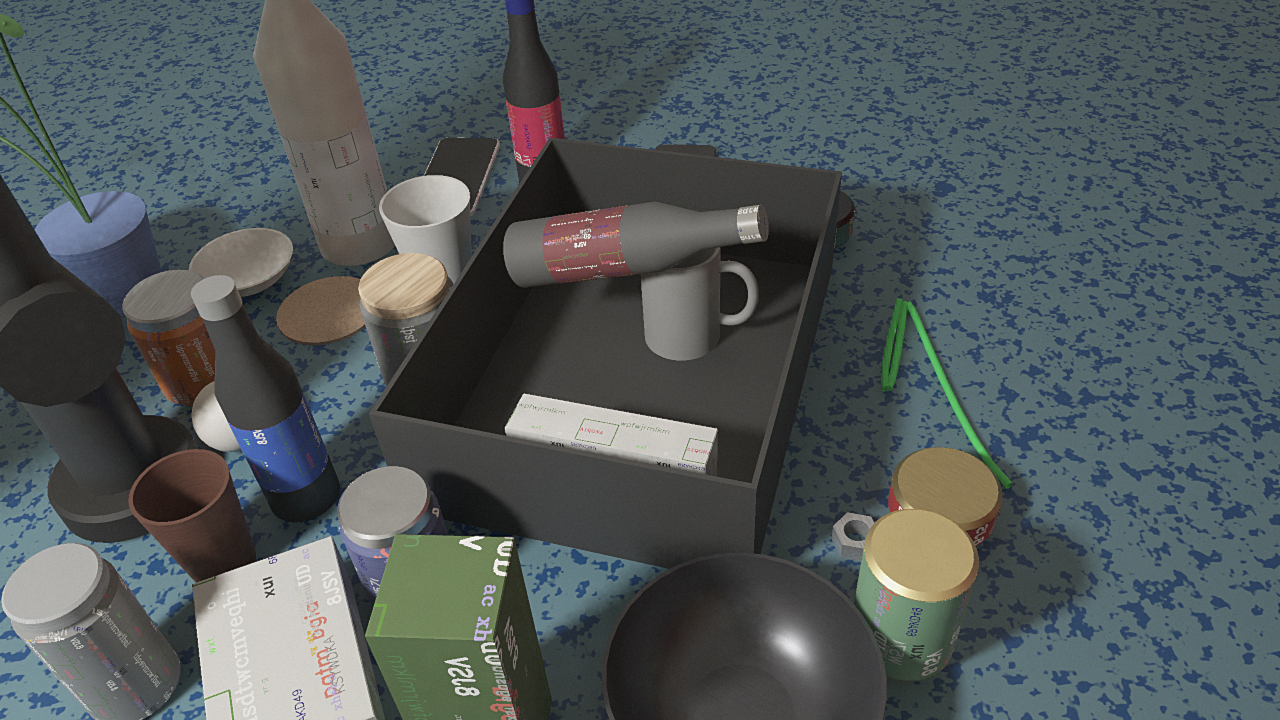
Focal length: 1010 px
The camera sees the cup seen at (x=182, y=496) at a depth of 798mm.
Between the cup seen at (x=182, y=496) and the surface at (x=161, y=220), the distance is 510mm.
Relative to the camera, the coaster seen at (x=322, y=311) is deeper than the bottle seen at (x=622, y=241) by 194mm.
